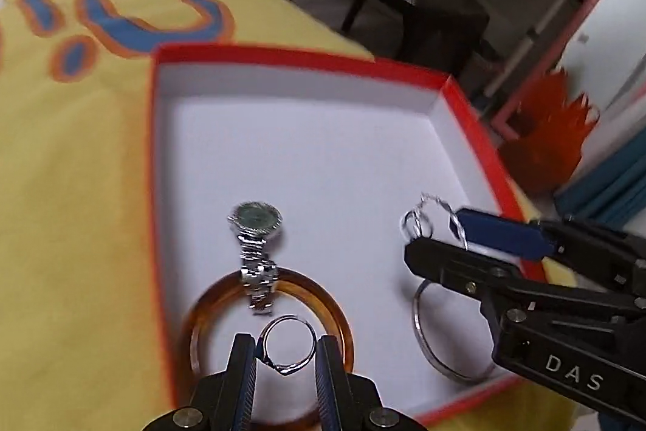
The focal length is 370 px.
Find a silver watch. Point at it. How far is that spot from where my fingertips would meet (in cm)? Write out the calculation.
Where the fingertips would meet: at (283, 346), depth ≈ 13.1 cm
Silver watch: at (254, 223), depth ≈ 17.6 cm
Forward = object depth − fingertip depth = 17.6 − 13.1 = 4.5 cm
Right of the fingertips ≈ -1.4 cm
Down from the fingertips ≈ -4.7 cm
Distance = √(forward² + right² + down²) = √(4.5² + (-1.4)² + (-4.7)²) = 6.7 cm
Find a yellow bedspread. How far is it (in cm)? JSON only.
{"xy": [18, 212], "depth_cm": 15.0}
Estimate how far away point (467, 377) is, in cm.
17.9
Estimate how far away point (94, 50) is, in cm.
20.6
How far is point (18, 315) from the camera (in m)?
0.132
